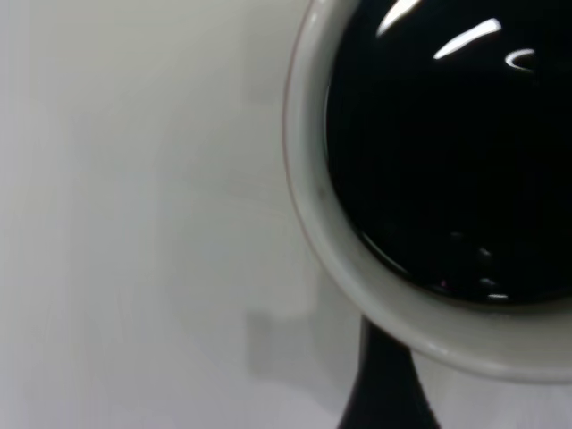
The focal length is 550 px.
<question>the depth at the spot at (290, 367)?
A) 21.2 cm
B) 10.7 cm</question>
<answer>A</answer>
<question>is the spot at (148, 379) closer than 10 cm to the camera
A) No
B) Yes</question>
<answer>A</answer>
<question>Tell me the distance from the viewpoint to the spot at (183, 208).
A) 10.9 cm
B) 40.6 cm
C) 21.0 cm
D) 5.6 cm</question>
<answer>C</answer>
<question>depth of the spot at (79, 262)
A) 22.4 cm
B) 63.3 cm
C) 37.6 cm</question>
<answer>A</answer>
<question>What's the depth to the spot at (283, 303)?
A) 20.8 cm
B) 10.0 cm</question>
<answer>A</answer>
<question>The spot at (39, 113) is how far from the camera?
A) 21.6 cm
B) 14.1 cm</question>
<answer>A</answer>
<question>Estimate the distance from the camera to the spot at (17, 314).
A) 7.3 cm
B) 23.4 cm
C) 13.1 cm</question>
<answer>B</answer>
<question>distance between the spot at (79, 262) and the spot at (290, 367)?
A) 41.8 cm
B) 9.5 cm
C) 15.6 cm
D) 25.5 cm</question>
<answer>B</answer>
